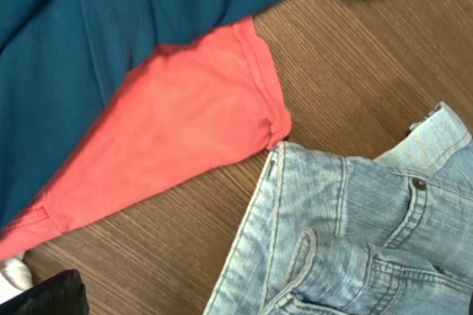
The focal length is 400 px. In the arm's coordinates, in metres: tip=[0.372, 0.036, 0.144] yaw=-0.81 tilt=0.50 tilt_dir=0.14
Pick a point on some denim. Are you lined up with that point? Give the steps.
Denim: pixel (370, 239)
Where the gripper would land: (201, 191)
Error right in the picture ≈ 0.092 m
Error up in the picture ≈ -0.025 m
Picture right, in the arm's axes = (cos(yaw), sin(yaw)) = (cos(-0.81), sin(-0.81)) = (0.689, -0.724)
Picture up, in the arm's axes = (-sin(yaw), cos(yaw)) = (0.724, 0.689)
Move = error right × picture right + error up × picture up = 0.092 × (0.689, -0.724) + (-0.025) × (0.724, 0.689) = (0.045, -0.084) m
Goal = tip + move = (0.372, 0.036) + (0.045, -0.084) = (0.417, -0.048) m
Length of the move = √(0.045² + (-0.084)²) = 0.095 m
Lined up (within 0.02 m)? 0.095 ≥ 0.02, so no
